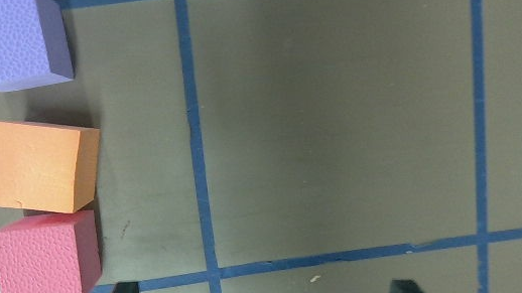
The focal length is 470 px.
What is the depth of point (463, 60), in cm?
39.2
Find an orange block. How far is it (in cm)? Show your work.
Pixel: (44, 162)
Edge pixels: (39, 209), (47, 124)
Apparent span = √((47 − 39)² + (209 − 124)²) = 85 px
Physical span ≈ 6.2 cm
Depth = focal length × physical span ÷ apparent span = 470 × 6.2 ÷ 85 = 34.3 cm
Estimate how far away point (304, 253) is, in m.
0.411
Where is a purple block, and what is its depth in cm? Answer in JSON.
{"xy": [8, 33], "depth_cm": 31.1}
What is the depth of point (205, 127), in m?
0.390
